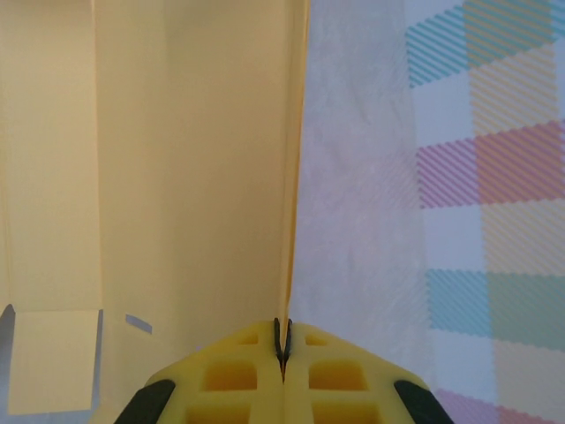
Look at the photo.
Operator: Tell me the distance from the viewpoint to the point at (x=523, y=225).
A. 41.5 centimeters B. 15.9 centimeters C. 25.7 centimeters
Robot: A
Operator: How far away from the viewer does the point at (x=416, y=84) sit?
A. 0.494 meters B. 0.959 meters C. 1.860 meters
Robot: A
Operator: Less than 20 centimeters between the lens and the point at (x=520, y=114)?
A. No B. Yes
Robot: A
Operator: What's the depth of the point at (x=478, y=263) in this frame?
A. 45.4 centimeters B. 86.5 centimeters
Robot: A
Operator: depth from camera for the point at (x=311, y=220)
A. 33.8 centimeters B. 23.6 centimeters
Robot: A
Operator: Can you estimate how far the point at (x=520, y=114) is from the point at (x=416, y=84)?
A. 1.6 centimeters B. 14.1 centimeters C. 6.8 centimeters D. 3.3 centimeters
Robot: B
